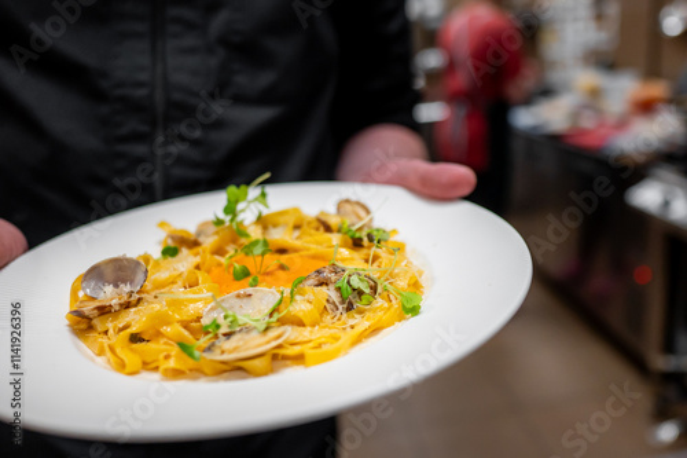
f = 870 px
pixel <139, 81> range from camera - 52.5cm
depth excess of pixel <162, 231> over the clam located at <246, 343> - 11.9cm
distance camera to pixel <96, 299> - 43.2cm
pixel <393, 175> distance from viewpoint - 53.1cm
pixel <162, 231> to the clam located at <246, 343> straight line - 14.3cm
